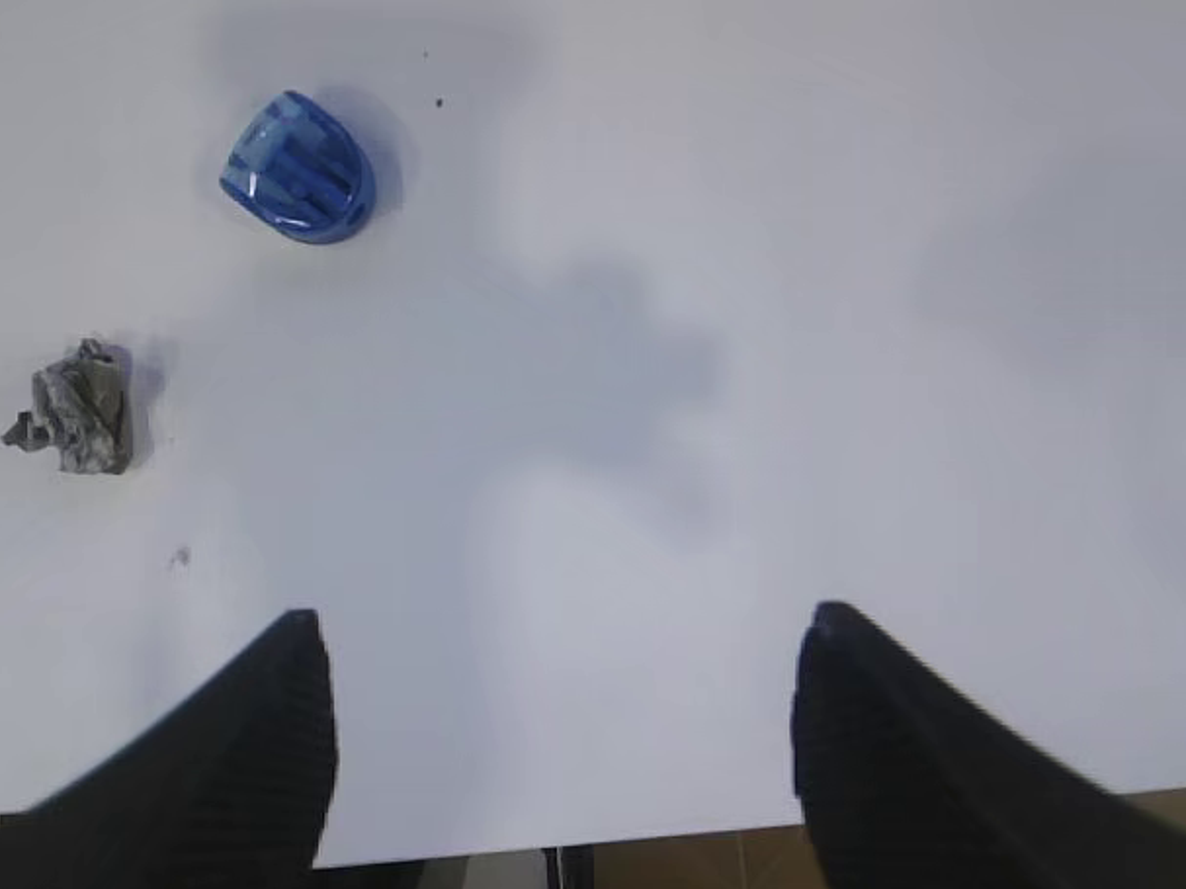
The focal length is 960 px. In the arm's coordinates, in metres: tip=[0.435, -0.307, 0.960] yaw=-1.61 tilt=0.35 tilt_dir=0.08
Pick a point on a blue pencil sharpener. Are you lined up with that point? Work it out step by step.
Blue pencil sharpener: pixel (299, 174)
Going straight down, the gripper lands at: (571, 469)
Offset right in the picture ≈ -0.077 m
Offset up in the picture ≈ 0.086 m
Picture right, in the arm's axes = (cos(yaw), sin(yaw)) = (cos(-1.61), sin(-1.61)) = (-0.039, -0.999)
Picture up, in the arm's axes = (-sin(yaw), cos(yaw)) = (0.999, -0.039)
Move = offset right × picture right + offset up × picture up = -0.077 × (-0.039, -0.999) + 0.086 × (0.999, -0.039) = (0.089, 0.074) m
Goal = tip + move = (0.435, -0.307) + (0.089, 0.074) = (0.524, -0.233) m
Length of the move = √(0.089² + 0.074²) = 0.116 m
Lined up (within 0.02 m)? 0.116 ≥ 0.02, so no
